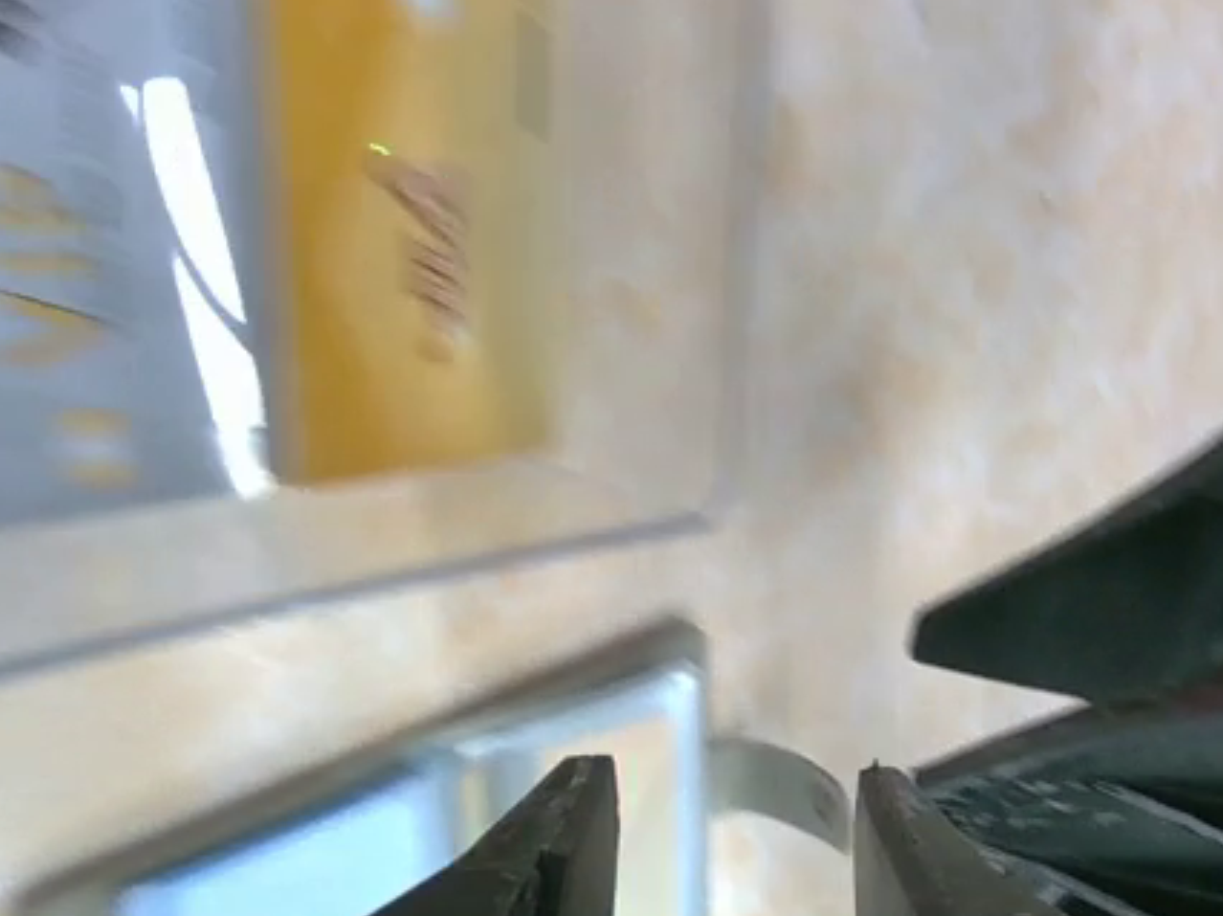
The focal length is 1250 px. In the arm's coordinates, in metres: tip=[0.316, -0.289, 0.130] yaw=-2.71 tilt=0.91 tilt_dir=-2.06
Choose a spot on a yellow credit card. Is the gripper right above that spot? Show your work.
Yellow credit card: pixel (406, 33)
Going straight down, the gripper lands at: (272, 581)
Gap right in the picture: about 0.025 m
Gap up in the picture: about 0.091 m
Picture right, in the arm's axes = (cos(yaw), sin(yaw)) = (cos(-2.71), sin(-2.71)) = (-0.908, -0.418)
Picture up, in the arm's axes = (-sin(yaw), cos(yaw)) = (0.418, -0.908)
Move = gap right * picture right + gap up * picture up = 0.025 * (-0.908, -0.418) + 0.091 * (0.418, -0.908) = (0.015, -0.093) m
Target = tip + move = (0.316, -0.289) + (0.015, -0.093) = (0.331, -0.382) m
Distance to move = sqrt(0.015^2 + (-0.093)^2) = 0.094 m
Lined up (within 0.02 m)? 0.094 >= 0.02, so no
